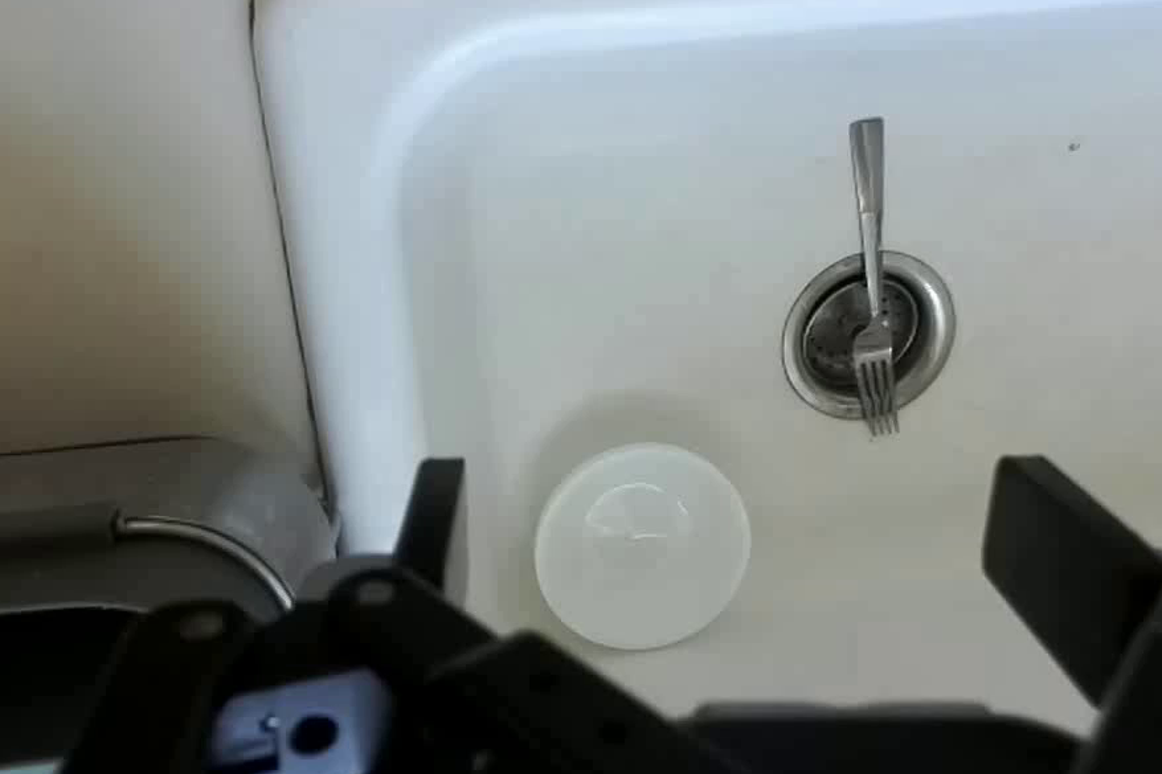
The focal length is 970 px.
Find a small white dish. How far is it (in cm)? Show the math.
Position in the image: (643, 545)
Endpoints: (564, 625), (719, 469)
Size in pixels = √((719 - 564)² + (625 - 469)²) = 220 px
Actual size ≈ 14.2 cm
Distance = focal length · actual size / size in pixels = 970 · 14.2 / 220 = 62.6 cm
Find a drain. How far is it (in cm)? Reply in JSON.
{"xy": [937, 351], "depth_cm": 63.8}
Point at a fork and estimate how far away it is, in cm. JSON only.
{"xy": [870, 265], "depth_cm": 61.3}
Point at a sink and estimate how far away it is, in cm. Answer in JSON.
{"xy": [342, 233], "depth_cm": 36.4}
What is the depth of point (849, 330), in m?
0.627
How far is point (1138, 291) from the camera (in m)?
0.632
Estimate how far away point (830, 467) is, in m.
0.651
